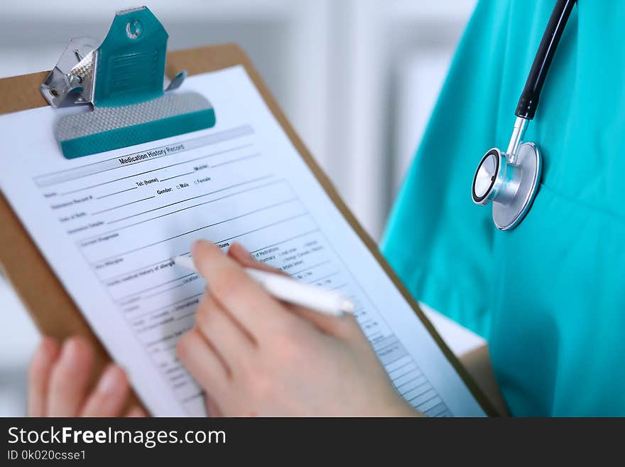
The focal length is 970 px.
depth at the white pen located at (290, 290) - 63 centimeters
